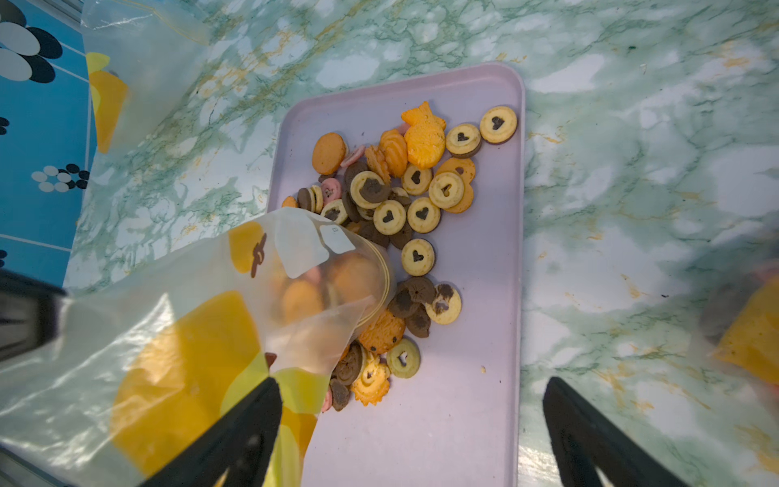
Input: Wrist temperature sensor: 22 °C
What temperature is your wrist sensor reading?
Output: My wrist temperature sensor reads 22 °C.
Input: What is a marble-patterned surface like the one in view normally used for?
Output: Placing things on
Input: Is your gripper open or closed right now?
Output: Open
Input: Is the tray at pixel column 463, row 421 leftwards compared to the claw?
Output: No.
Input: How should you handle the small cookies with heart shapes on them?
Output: Gently, so they don't crumble
